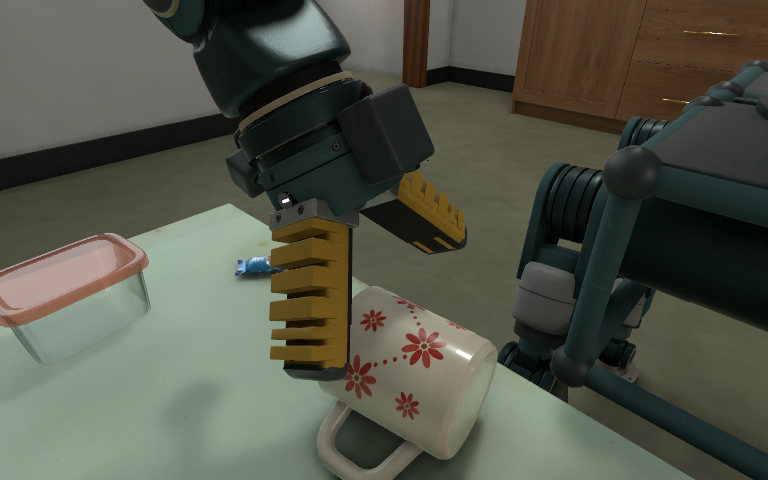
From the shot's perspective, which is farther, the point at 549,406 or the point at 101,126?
the point at 101,126

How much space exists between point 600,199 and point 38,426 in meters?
0.45

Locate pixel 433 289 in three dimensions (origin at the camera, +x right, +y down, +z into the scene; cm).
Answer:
(10.9, 10.9, 97.4)

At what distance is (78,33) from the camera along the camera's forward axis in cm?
141.9

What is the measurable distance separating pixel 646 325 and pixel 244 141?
0.92m

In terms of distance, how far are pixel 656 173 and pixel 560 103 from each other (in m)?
1.95

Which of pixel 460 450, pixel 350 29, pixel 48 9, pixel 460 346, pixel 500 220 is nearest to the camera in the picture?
pixel 460 346

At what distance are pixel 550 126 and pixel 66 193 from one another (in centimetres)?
191.9

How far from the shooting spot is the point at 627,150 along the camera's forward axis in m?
0.27

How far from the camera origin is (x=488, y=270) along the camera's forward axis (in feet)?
3.41

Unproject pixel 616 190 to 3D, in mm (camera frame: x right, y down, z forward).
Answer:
(146, -31, 278)

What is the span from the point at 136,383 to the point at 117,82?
158.7cm

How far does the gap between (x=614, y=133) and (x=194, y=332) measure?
2033mm

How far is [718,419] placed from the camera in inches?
27.21

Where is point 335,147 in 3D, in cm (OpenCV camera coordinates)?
(-2.2, -4.1, 19.8)

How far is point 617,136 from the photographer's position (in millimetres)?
1911

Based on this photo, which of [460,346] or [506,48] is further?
[506,48]

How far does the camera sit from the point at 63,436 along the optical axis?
0.28 metres

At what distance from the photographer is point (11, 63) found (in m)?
1.33

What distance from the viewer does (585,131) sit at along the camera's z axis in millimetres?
1971

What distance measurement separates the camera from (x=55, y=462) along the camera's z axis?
0.861ft

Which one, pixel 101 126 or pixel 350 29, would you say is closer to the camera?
pixel 101 126

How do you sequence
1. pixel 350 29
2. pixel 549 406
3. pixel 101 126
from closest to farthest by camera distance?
1. pixel 549 406
2. pixel 101 126
3. pixel 350 29
